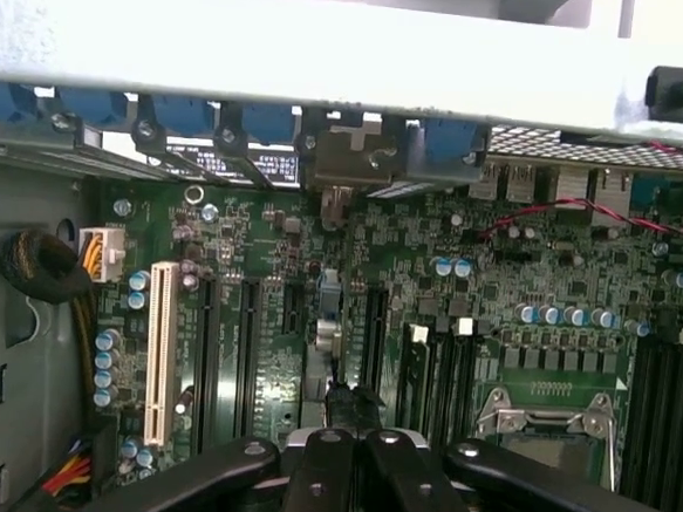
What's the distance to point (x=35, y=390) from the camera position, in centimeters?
Its depth is about 18.6 cm.
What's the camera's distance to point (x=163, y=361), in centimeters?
Looks like 21.4 cm.
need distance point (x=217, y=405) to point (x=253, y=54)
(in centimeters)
Somewhere around 19.3 cm.
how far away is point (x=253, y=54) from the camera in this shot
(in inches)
About 2.9 in from the camera.
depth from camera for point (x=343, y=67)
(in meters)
Somewhere near 0.074 m.
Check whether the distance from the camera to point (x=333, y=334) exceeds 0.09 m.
Yes.
